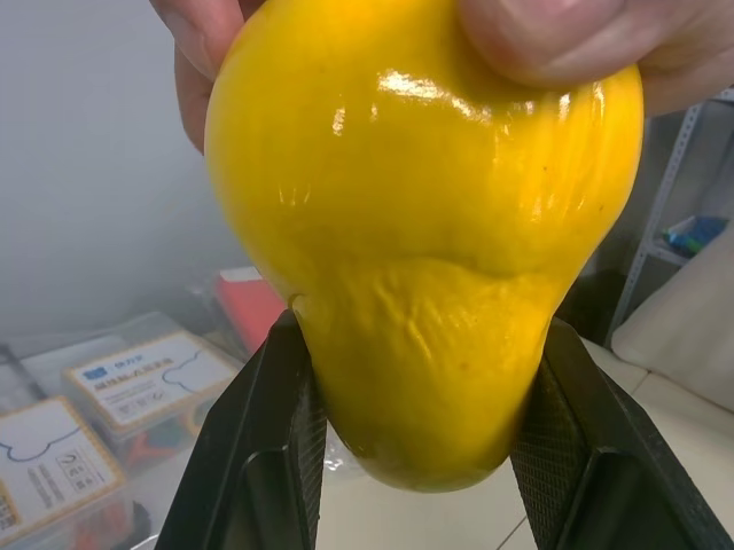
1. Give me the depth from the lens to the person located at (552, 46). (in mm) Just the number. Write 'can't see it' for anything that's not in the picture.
51
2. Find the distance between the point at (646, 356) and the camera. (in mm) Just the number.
645
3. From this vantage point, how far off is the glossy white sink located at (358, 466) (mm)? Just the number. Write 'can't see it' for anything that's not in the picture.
can't see it
